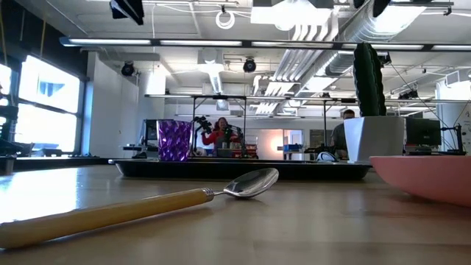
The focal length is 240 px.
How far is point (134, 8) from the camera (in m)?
0.430
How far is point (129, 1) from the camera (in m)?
0.425
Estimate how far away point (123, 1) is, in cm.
45.8
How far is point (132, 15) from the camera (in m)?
0.453
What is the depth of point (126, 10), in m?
0.453
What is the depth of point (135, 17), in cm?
45.4
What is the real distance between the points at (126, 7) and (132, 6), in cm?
3.7
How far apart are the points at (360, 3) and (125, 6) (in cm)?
40.7
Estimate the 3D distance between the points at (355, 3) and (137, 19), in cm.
37.5
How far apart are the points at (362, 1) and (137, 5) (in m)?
0.368
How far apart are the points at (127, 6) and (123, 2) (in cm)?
1.2
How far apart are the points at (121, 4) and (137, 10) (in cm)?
5.0
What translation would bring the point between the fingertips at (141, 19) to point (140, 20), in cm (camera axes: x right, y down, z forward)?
-0.5, -0.1, 0.8
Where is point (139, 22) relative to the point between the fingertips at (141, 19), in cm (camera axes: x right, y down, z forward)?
-0.7, 0.3, 0.7
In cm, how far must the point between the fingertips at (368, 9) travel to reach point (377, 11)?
1.1
